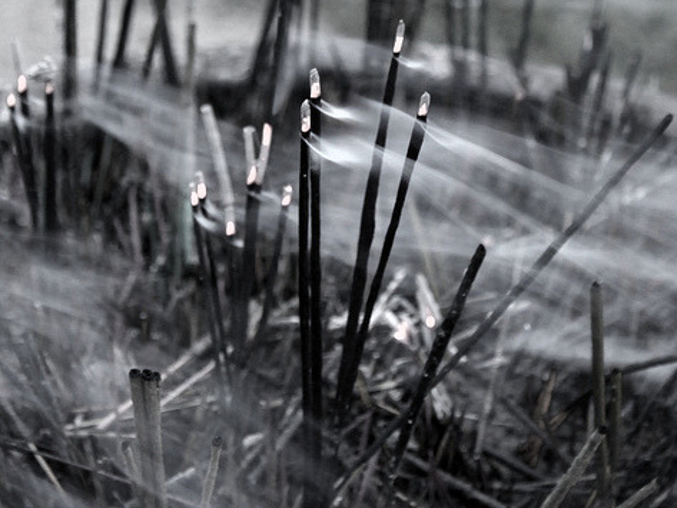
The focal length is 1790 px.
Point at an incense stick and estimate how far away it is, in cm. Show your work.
Location: (364, 245)
Opposite edges: (338, 425), (401, 22)
Span in the image = √((401 − 338)² + (425 − 22)²) = 408 px
True span ≈ 12.9 cm
Distance from the camera = focal length × true span ÷ span in the image = 1790 × 12.9 ÷ 408 = 56.6 cm
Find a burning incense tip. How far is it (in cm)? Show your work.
Location: (264, 153)
Opposite edges: (258, 186), (268, 123)
Span in the image = √((268 − 258)² + (186 − 123)²) = 64 px
True span ≈ 2.1 cm
Distance from the camera = focal length × true span ÷ span in the image = 1790 × 2.1 ÷ 64 = 58.7 cm
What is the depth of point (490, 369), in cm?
73.9
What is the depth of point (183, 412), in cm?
67.0
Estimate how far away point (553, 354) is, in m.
0.740
